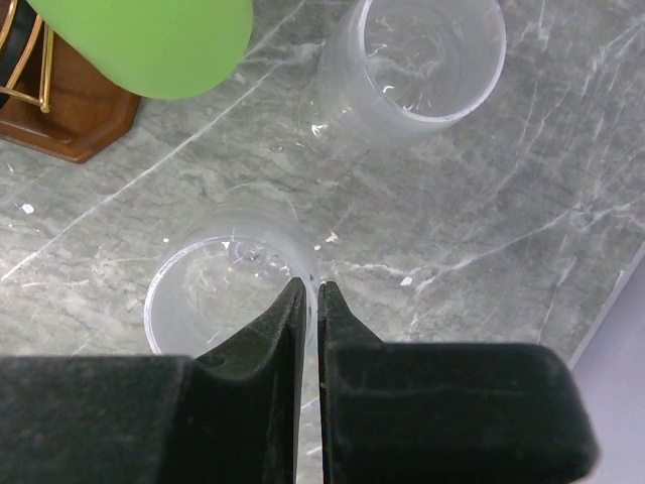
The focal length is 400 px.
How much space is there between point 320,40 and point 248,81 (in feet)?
0.213

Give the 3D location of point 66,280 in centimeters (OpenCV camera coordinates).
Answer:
(-20.1, 3.2, 29.8)

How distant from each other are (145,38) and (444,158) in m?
0.259

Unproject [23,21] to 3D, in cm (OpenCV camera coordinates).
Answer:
(-19.2, -13.6, 24.6)

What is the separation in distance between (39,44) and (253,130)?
14.4 centimetres

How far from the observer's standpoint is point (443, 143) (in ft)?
1.100

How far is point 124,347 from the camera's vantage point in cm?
31.3

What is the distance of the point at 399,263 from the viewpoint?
0.344m

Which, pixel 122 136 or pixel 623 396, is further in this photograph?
pixel 623 396

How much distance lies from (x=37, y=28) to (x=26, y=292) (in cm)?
18.5

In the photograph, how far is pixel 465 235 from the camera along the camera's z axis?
0.351 m

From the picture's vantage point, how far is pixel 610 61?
352mm

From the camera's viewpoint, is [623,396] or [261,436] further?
[623,396]

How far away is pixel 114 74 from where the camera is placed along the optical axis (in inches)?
6.51

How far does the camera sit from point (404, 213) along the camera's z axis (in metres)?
0.338

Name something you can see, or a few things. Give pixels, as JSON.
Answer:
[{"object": "clear wine glass", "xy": [217, 292]}, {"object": "green glass bowl", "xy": [151, 35]}]

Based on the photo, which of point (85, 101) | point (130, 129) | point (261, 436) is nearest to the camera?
point (261, 436)

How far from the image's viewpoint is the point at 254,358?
77mm
